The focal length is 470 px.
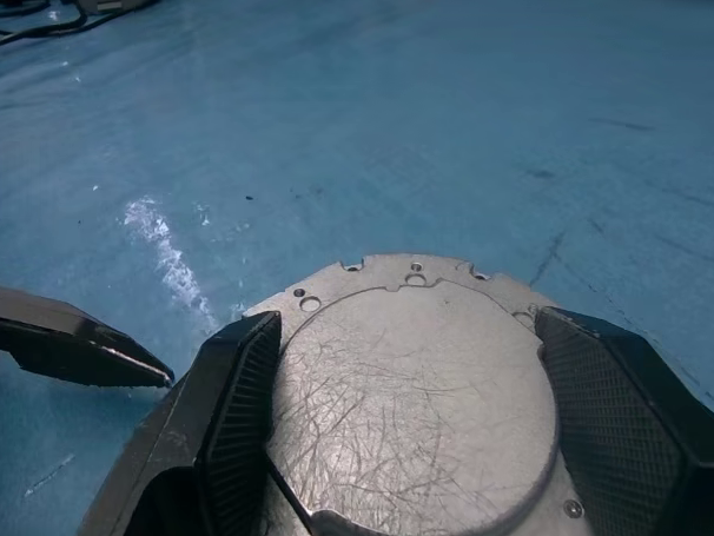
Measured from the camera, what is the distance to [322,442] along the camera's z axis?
0.084 metres

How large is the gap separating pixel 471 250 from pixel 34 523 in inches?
6.76

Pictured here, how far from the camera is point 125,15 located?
577 mm

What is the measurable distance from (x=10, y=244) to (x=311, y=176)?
16.5 centimetres

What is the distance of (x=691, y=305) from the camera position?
0.511ft

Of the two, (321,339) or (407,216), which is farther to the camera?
(407,216)

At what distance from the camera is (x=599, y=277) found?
0.170 meters

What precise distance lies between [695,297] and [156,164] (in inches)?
11.29

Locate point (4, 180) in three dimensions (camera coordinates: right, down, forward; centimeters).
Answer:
(-23.3, -5.8, 30.3)

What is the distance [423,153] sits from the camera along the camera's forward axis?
25.6 centimetres

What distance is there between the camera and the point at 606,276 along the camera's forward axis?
17.0cm

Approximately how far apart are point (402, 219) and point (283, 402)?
0.136 m

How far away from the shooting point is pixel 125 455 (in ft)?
0.207

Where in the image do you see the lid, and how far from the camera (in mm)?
(414, 391), 91 mm

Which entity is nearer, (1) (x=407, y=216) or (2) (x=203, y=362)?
(2) (x=203, y=362)

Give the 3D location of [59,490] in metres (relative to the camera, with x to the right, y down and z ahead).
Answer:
(-0.090, 0.067, 0.137)

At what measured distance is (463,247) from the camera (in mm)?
193

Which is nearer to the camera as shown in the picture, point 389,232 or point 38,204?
point 389,232
